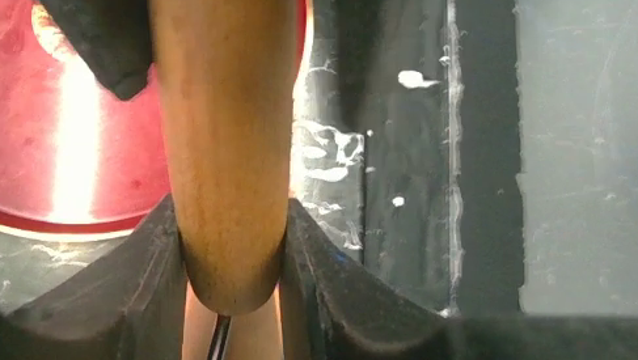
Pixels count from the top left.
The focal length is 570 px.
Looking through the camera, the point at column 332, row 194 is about 40 centimeters away.
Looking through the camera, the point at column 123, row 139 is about 36 centimeters away.
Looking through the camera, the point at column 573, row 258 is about 44 centimeters away.
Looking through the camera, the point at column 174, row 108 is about 9 centimeters away.
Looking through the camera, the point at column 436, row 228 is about 42 centimeters away.
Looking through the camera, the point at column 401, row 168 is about 42 centimeters away.
